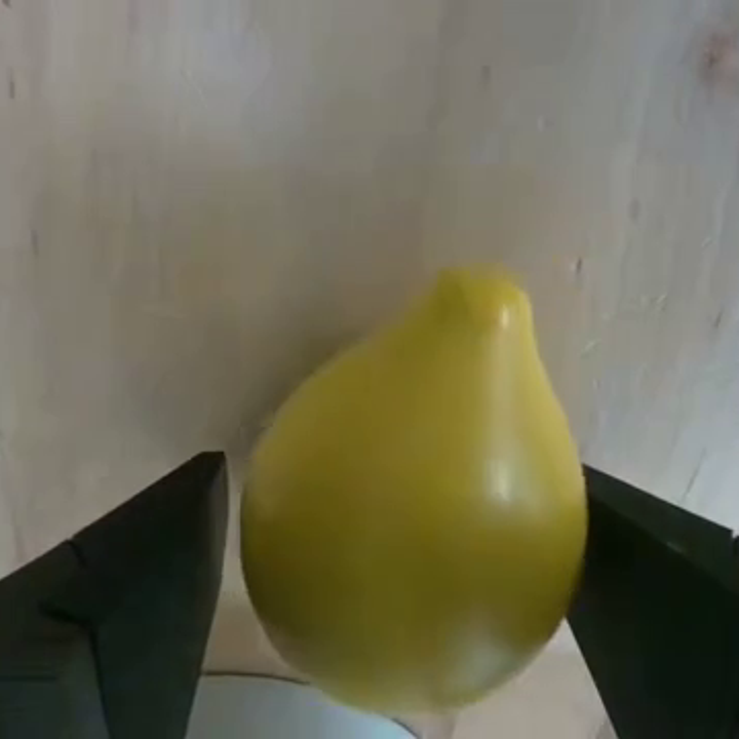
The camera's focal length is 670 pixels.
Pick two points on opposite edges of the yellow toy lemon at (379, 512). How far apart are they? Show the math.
Real size ≈ 4.5 cm
Edge pixels: (241, 557), (575, 450)
Size in the image = √((575 − 241)² + (557 − 450)²) = 351 px
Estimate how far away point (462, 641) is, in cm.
8.0
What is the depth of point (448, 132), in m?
0.08
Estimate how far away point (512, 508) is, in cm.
7.5
